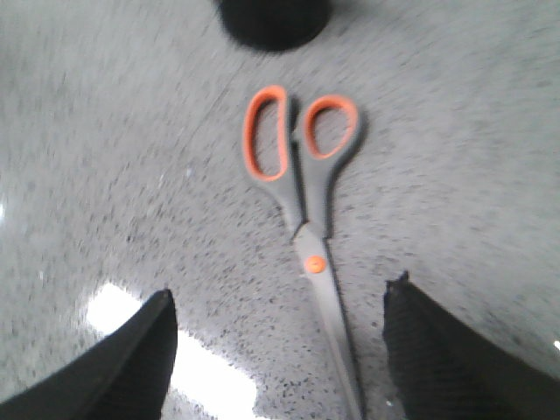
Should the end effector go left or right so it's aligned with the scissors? right
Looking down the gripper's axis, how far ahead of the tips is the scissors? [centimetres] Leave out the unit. 14.2
